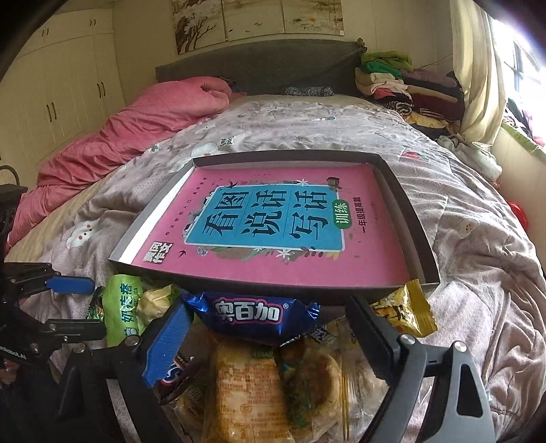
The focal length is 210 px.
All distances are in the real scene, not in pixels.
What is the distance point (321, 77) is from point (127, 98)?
7.809ft

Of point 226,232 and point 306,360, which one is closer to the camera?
point 306,360

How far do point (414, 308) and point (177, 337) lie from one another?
133 millimetres

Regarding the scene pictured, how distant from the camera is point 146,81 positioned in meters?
1.64

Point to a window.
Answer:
(526, 68)

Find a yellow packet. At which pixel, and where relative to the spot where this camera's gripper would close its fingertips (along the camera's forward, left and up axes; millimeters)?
(406, 310), offset (-29, -80, -6)

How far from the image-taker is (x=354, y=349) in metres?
0.10

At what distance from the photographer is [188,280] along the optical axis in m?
0.15

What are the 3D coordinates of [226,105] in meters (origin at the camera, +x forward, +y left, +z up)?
(0.952, 0.238, 0.722)

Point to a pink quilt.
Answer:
(119, 133)

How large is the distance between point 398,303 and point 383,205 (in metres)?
0.15

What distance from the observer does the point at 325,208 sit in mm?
231

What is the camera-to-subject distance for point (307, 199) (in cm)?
24.6

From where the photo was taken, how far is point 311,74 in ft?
4.73

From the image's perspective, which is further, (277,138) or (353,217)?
(277,138)

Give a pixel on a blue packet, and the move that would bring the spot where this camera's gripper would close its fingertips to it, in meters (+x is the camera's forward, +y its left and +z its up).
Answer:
[252, 315], offset (-0.030, 0.010, -0.002)

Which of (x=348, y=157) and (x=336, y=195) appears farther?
(x=348, y=157)

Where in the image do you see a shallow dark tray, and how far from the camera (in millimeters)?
(415, 218), 166 millimeters

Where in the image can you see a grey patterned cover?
[478, 238]

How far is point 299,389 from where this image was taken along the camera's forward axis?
8.9cm

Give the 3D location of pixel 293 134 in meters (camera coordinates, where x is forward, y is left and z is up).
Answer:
(0.484, -0.060, 0.265)

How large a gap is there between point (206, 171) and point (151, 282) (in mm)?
220

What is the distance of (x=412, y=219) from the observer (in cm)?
17.1
